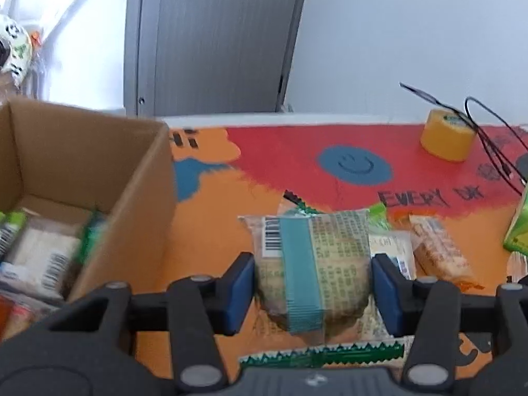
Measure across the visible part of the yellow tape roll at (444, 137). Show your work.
True size ≈ 7.5 cm
Edge pixels: (424, 127), (471, 144)
Size in pixels = √((471 − 424)² + (144 − 127)²) = 50 px
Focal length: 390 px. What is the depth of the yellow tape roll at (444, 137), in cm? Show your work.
Depth = focal length × true size / size in pixels = 390 × 7.5 / 50 = 58.5 cm
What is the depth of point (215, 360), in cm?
6.5
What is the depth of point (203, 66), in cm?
187.6
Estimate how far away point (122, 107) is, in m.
1.794
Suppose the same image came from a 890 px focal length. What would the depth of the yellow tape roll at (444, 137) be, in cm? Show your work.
Depth = focal length × true size / size in pixels = 890 × 7.5 / 50 = 133.5 cm
